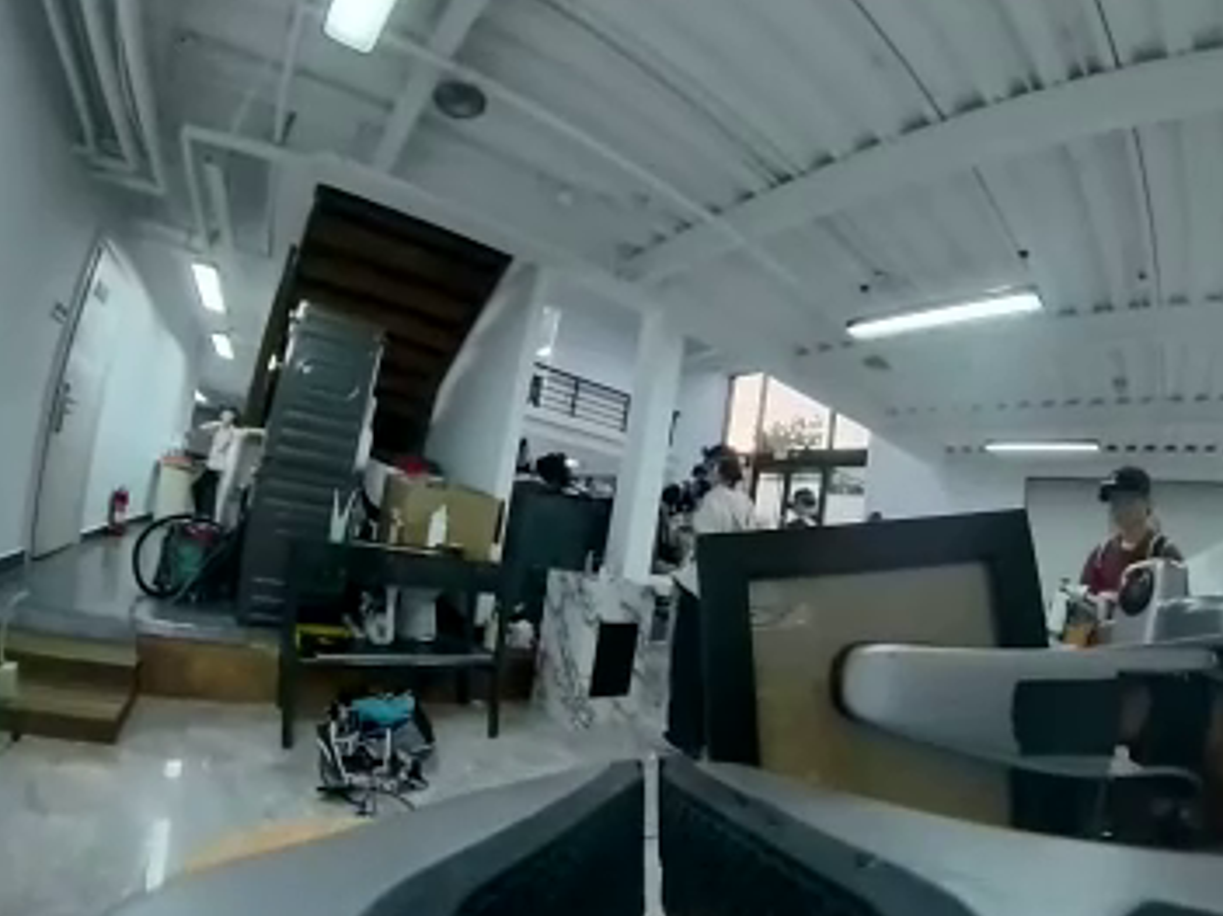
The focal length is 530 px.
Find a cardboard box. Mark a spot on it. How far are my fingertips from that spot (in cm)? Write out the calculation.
Where the fingertips would meet: at (684, 752), depth ≈ 11.0 cm
Cardboard box: at (409, 503), depth ≈ 246.4 cm
Forward = object depth − fingertip depth = 246.4 − 11.0 = 235.4 cm
Right of the fingertips ≈ -118.3 cm
Down from the fingertips ≈ -9.0 cm
Total distance = √(forward² + right² + down²) = √(235.4² + (-118.3)² + (-9.0)²) = 263.6 cm
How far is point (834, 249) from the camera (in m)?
2.767
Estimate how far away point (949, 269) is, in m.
2.708
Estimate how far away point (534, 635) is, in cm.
300.7
